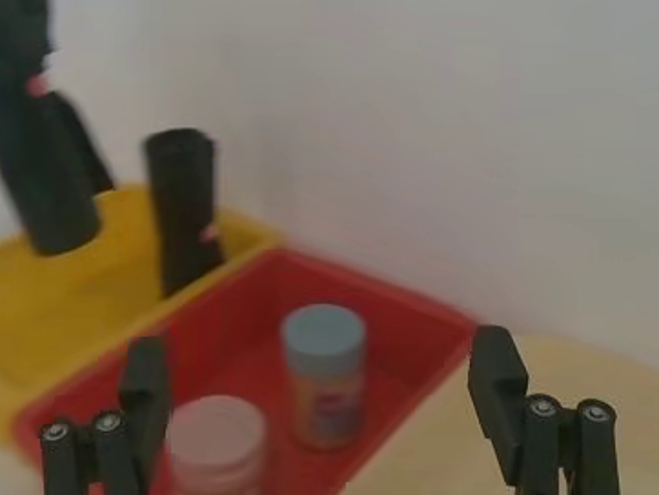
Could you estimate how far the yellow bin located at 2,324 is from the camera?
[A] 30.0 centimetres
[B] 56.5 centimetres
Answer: [B] 56.5 centimetres
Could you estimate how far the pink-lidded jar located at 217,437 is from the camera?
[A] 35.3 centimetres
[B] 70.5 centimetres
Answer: [A] 35.3 centimetres
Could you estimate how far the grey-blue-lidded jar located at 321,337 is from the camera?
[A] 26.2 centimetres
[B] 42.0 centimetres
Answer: [B] 42.0 centimetres
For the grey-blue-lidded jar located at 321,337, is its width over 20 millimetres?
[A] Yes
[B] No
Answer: [A] Yes
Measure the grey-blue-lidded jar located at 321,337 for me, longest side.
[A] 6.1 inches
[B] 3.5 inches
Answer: [B] 3.5 inches
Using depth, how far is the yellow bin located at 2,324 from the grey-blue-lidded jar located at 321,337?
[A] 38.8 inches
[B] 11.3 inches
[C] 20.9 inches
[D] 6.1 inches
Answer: [B] 11.3 inches
